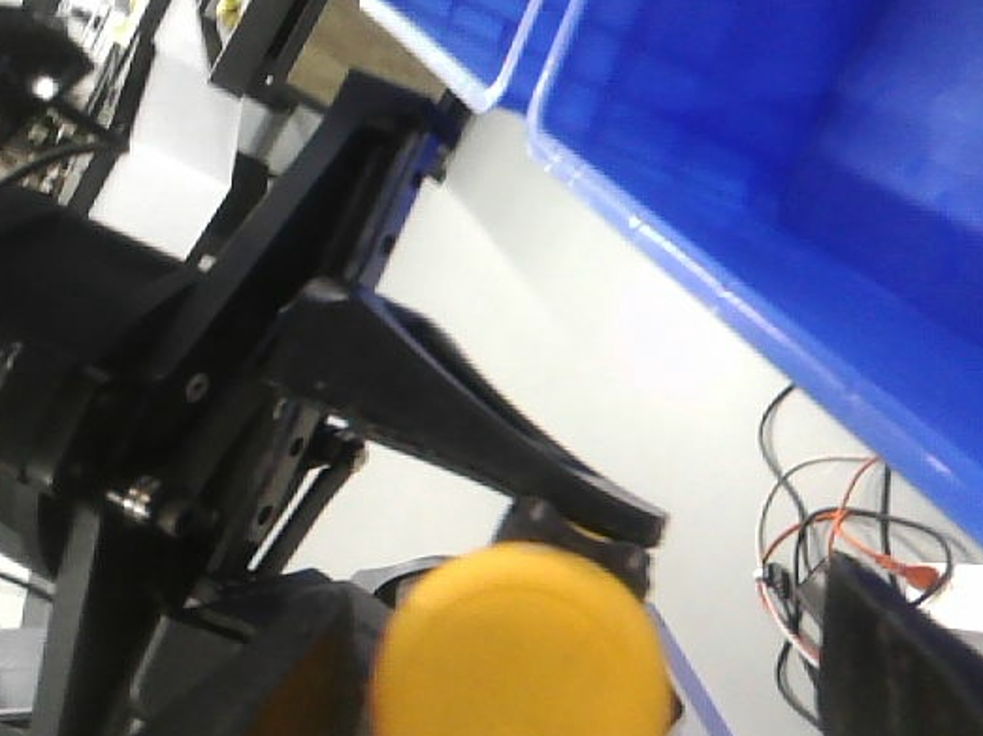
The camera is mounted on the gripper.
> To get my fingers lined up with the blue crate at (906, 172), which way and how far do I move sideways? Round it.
Right by 16 cm.
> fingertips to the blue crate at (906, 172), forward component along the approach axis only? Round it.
38 cm.
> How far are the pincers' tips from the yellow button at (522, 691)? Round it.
1 cm.
